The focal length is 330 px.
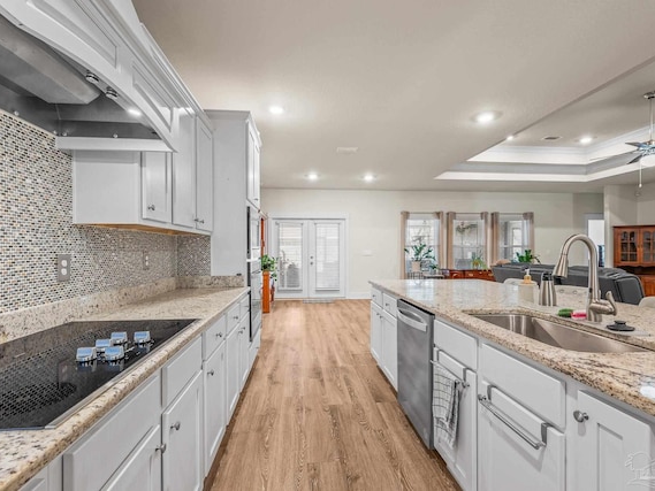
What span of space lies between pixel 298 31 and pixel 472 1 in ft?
3.20

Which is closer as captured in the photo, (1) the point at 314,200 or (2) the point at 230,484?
(2) the point at 230,484

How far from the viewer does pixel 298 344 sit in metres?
4.15

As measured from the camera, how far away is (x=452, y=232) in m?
7.78

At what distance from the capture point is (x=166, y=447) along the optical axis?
1.11m

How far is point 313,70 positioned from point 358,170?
11.1 ft

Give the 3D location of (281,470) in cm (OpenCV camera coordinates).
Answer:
(-26, 125, 183)

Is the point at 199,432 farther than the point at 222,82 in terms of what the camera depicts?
No

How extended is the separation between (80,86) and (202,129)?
4.76 ft

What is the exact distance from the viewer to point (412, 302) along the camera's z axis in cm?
221

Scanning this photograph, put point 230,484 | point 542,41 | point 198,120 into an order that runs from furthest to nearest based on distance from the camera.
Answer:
point 198,120 → point 542,41 → point 230,484

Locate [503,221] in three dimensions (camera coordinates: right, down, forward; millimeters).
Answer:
(4188, -576, 8013)

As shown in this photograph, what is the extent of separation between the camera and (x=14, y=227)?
1.25 m

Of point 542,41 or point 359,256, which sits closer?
point 542,41

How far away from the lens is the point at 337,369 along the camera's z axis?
3301 mm

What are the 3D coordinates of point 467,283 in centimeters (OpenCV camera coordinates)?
(135, 37, 323)

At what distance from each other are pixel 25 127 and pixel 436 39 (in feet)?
7.26

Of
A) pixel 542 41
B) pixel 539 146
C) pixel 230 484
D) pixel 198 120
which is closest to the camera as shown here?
pixel 230 484

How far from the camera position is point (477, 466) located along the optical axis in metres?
1.46

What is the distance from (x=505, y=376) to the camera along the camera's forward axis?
4.12ft

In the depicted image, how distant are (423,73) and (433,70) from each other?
0.08 m

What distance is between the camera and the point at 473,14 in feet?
6.17

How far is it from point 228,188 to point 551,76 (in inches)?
106
